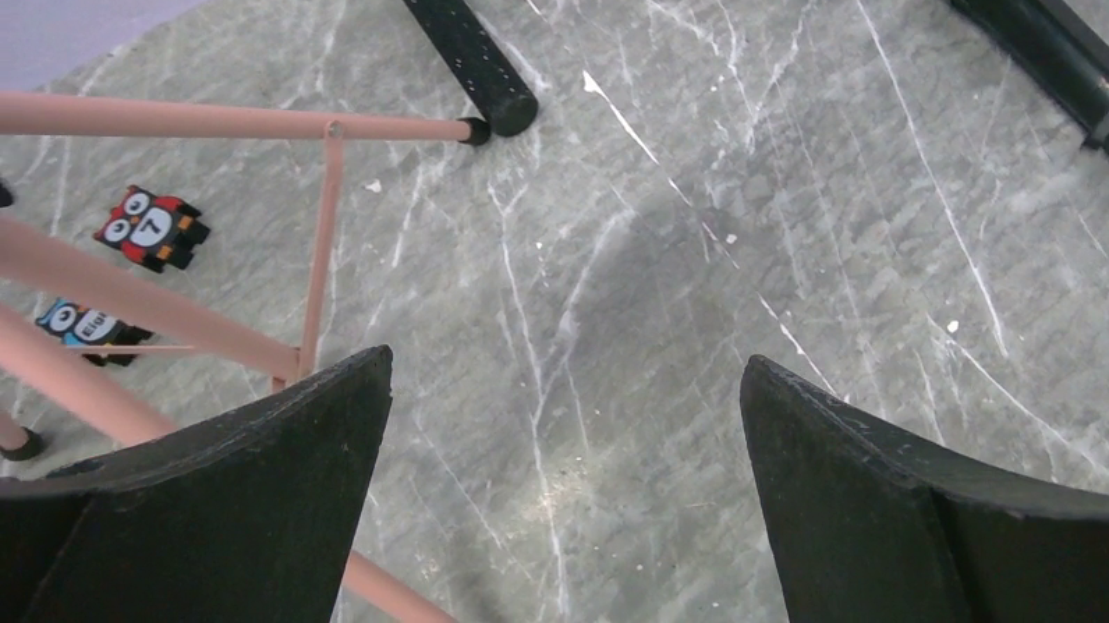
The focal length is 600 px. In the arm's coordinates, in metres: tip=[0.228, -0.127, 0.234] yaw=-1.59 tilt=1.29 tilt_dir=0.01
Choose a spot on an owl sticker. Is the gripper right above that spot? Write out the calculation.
Owl sticker: pixel (153, 229)
Spot straight below the gripper: (617, 470)
Gap right in the image ≈ -0.331 m
Gap up in the image ≈ 0.165 m
Image right, in the arm's axes = (cos(yaw), sin(yaw)) = (cos(-1.59), sin(-1.59)) = (-0.019, -1.000)
Image up, in the arm's axes = (-sin(yaw), cos(yaw)) = (1.000, -0.019)
Move = gap right * image right + gap up * image up = -0.331 * (-0.019, -1.000) + 0.165 * (1.000, -0.019) = (0.171, 0.328) m
Target = tip + move = (0.228, -0.127) + (0.171, 0.328) = (0.399, 0.201) m
Length of the move = sqrt(0.171^2 + 0.328^2) = 0.370 m
Lined up (within 0.02 m)? 0.370 >= 0.02, so no
